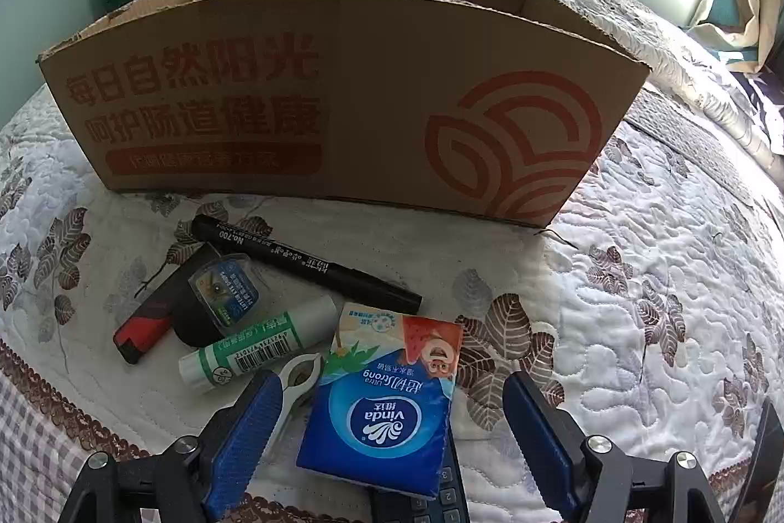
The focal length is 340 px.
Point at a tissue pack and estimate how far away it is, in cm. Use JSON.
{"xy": [380, 411], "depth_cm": 11.5}
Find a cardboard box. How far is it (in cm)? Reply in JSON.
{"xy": [399, 79], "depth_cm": 12.1}
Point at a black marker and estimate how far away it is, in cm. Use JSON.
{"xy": [359, 286], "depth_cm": 16.2}
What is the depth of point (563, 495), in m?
0.06
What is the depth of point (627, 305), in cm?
18.4
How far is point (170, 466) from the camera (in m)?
0.06
